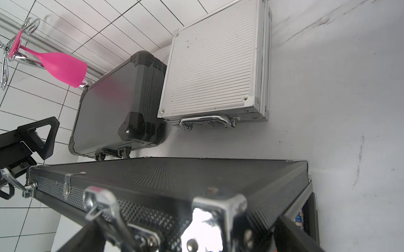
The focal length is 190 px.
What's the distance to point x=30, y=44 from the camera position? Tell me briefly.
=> The depth at point x=30, y=44 is 60.7 cm.
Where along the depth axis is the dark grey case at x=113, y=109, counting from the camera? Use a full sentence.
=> By my estimate, the dark grey case at x=113, y=109 is 45.2 cm from the camera.
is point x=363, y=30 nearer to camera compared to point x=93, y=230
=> No
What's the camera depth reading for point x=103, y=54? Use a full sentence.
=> By my estimate, point x=103, y=54 is 67.7 cm from the camera.
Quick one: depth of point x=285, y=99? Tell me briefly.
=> The camera is separated from point x=285, y=99 by 31.5 cm.
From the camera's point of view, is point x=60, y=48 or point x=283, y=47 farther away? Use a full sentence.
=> Of point x=283, y=47 and point x=60, y=48, the one farther from the camera is point x=60, y=48.
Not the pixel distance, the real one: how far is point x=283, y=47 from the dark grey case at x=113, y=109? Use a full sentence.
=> Taking depth into account, point x=283, y=47 and the dark grey case at x=113, y=109 are 39.2 cm apart.
